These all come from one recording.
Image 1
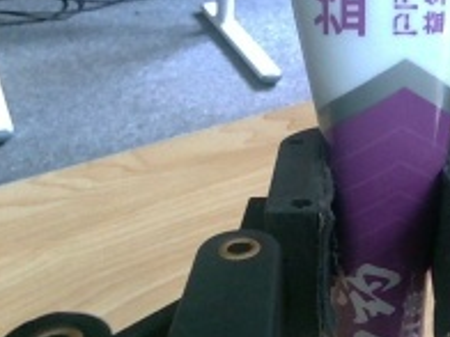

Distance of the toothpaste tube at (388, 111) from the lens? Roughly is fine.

~3 in

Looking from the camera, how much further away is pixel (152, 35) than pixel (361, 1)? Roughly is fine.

~65 in

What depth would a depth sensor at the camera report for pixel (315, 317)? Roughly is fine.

~3 in

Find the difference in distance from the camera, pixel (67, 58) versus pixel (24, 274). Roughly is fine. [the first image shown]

~50 in

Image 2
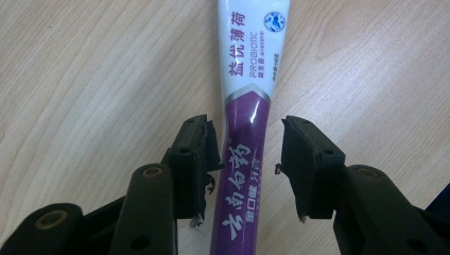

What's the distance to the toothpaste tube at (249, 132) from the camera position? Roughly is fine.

~5 in

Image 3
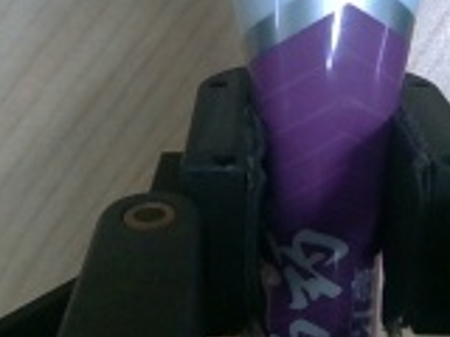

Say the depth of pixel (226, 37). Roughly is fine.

~5 in

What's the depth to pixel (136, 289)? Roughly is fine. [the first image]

~12 in

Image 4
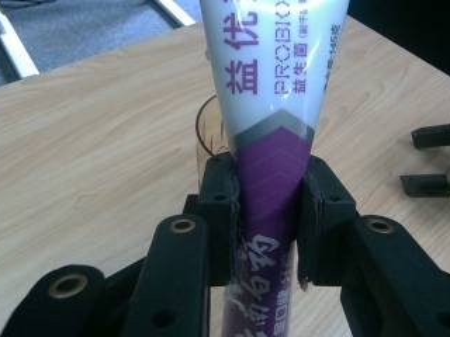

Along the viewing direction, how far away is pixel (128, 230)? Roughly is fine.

~10 in

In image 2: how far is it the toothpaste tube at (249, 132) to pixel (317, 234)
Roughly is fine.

~4 in

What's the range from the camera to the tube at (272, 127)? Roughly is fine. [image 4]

~3 in

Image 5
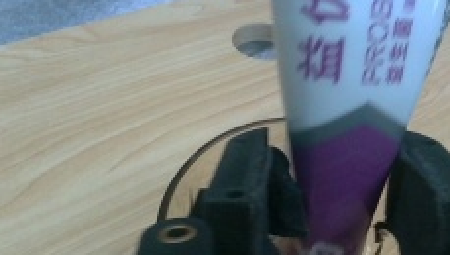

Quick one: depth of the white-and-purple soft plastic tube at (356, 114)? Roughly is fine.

~3 in

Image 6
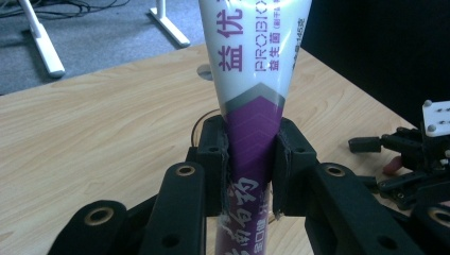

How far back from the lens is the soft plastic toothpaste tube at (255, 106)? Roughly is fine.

~3 in

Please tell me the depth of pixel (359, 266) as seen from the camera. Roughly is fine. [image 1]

~4 in

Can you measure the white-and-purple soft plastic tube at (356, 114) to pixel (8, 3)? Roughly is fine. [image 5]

~63 in

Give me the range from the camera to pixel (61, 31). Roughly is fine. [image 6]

~55 in

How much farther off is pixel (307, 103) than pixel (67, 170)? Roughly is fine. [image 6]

~6 in

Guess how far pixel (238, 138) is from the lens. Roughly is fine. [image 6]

~3 in

